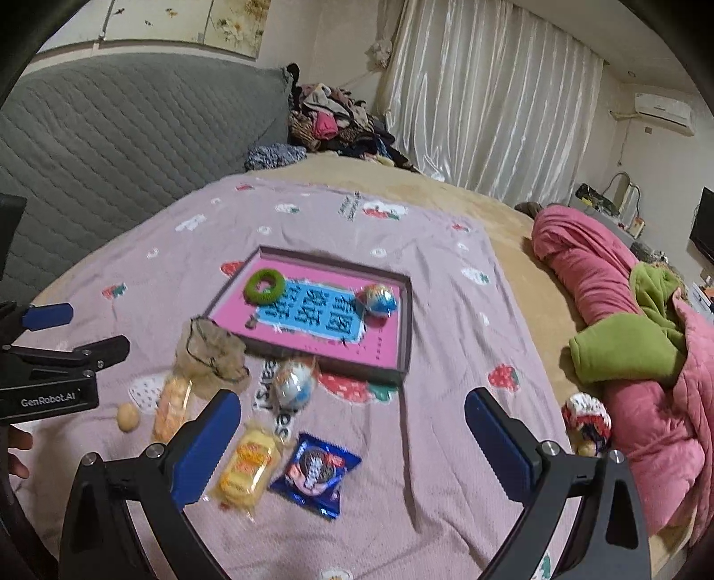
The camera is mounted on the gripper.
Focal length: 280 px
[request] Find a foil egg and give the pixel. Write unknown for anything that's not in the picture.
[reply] column 293, row 385
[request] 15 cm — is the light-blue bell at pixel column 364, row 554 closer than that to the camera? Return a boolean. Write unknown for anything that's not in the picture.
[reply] unknown
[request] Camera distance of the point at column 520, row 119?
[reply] 178.5 cm
